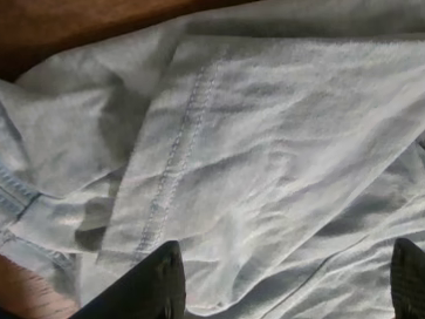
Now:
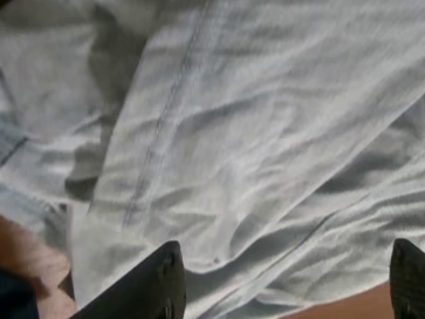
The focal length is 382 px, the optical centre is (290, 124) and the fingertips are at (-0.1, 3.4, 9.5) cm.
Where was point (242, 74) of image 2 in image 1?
[238, 129]
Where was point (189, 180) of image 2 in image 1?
[191, 229]
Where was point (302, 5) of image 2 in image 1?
[288, 65]
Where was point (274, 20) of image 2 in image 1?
[264, 79]
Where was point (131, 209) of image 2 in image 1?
[137, 259]
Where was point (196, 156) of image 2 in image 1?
[197, 207]
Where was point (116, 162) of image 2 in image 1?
[122, 215]
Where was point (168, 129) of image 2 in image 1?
[170, 184]
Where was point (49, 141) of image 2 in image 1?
[61, 196]
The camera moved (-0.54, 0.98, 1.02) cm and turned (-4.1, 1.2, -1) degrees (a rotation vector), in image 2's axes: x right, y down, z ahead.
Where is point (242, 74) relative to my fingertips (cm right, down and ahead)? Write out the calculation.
Match in image 1: (238, 129)
Lens distortion: small
With the camera's turn undone = (238, 129) rotated by (4.1, -1.2, 1) degrees = (230, 101)
Shift in y = 101 − 74 = 27 px
Pixels from centre = 101 − 124 = -23 px
Depth = (focal length × move down − pixels from centre × move ahead) ÷ shift = (382 × 0.98 − (-23) × 1.02) ÷ 27 = (374.36 − (-23.46)) ÷ 27 = 397.82 ÷ 27 = 14.7 cm
Right of the camera = (x − centre x) × depth ÷ focal length = (242 − 290) × 14.7 ÷ 382 = -1.8 cm
Down from the camera = (y − centre y) × depth ÷ focal length = (74 − 124) × 14.7 ÷ 382 = -1.9 cm
Offset = (right, down, depth) − fingertips = (-1.8, -1.9, 14.7) − (-0.1, 3.4, 9.5) = (-1.7, -5.3, 5.2) cm
Would closing now pinch that exact spot? no
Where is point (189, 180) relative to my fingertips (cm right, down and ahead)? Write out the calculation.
Match in image 1: (191, 229)
Lens distortion: small
With the camera's turn undone = (191, 229) rotated by (4.1, -1.2, 1) degrees = (183, 199)
Shift in y = 199 − 180 = 19 px
Pixels from centre = 199 − 124 = 75 px
Depth = (focal length × move down − pixels from centre × move ahead) ÷ shift = (382 × 0.98 − 75 × 1.02) ÷ 19 = (374.36 − 76.5) ÷ 19 = 297.86 ÷ 19 = 15.7 cm
Right of the camera = (x − centre x) × depth ÷ focal length = (189 − 290) × 15.7 ÷ 382 = -4.2 cm
Down from the camera = (y − centre y) × depth ÷ focal length = (180 − 124) × 15.7 ÷ 382 = 2.3 cm
Offset = (right, down, depth) − fingertips = (-4.2, 2.3, 15.7) − (-0.1, 3.4, 9.5) = (-4.1, -1.1, 6.2) cm
Would closing now pinch that exact spot? no
